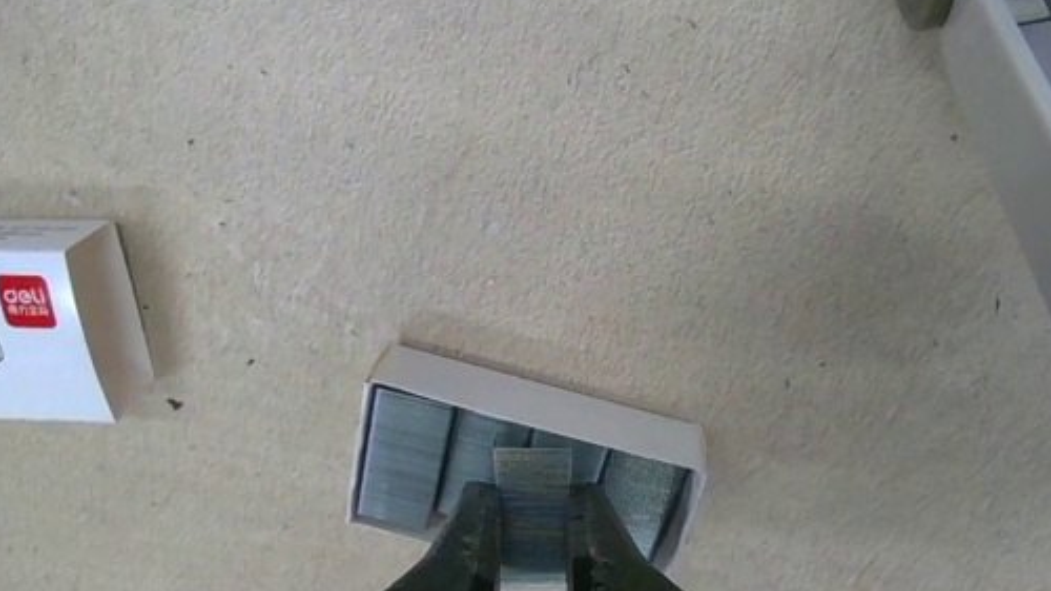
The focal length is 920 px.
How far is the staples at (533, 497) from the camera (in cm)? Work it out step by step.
True span ≈ 2.2 cm
Edges: (533, 449), (533, 581)
Apparent span = 581 - 449 = 132 px
Distance = focal length · true span / apparent span = 920 · 2.2 / 132 = 15.3 cm
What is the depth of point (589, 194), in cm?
14.0
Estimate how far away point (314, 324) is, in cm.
15.5
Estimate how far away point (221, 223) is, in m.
0.148
